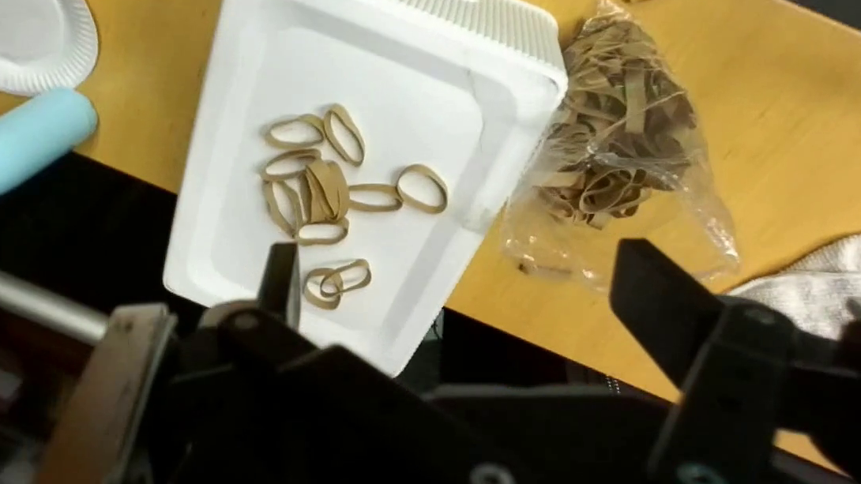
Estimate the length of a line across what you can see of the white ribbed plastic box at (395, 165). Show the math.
Physical size ≈ 26.4 cm
Edges: (202, 90), (501, 206)
Size in pixels = √((501 - 202)² + (206 - 90)²) = 321 px
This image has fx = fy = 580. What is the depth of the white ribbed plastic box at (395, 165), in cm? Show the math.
Depth = focal length × physical size / size in pixels = 580 × 26.4 / 321 = 47.7 cm
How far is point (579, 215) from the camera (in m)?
0.50
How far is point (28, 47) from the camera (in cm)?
67.6
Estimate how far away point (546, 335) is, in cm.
74.3
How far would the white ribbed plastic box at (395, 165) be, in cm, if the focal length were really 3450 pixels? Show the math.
Depth = focal length × physical size / size in pixels = 3450 × 26.4 / 321 = 283.7 cm
